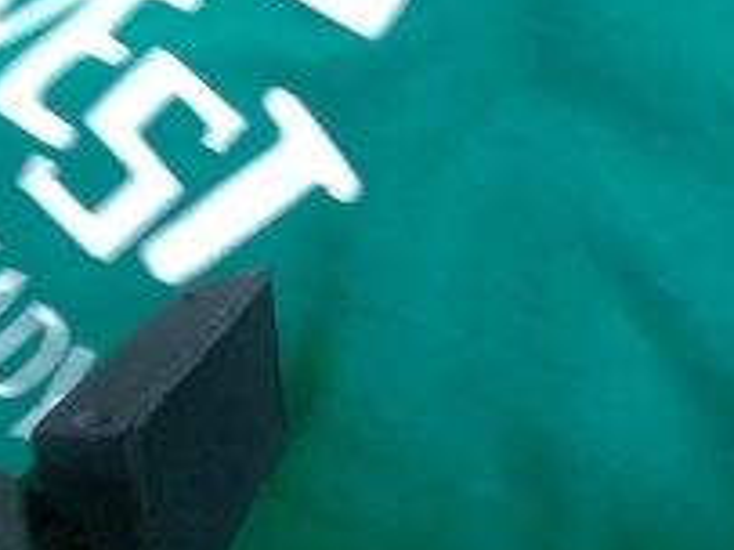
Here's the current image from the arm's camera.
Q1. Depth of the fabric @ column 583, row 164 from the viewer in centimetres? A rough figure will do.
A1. about 11 cm

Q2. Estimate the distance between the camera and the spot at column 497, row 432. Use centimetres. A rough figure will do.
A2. about 10 cm

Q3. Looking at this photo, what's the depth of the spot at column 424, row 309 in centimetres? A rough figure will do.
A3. about 11 cm

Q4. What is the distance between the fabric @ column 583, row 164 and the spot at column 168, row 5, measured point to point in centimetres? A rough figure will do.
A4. about 7 cm

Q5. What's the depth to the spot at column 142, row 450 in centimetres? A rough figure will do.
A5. about 7 cm

